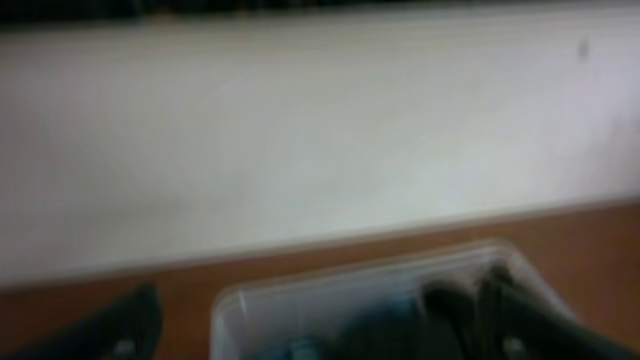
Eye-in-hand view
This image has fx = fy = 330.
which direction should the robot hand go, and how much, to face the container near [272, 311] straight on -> Move the gripper 5.8 centimetres to the left and 24.8 centimetres down.
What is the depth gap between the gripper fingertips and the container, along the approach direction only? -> The container: 21.7 centimetres.
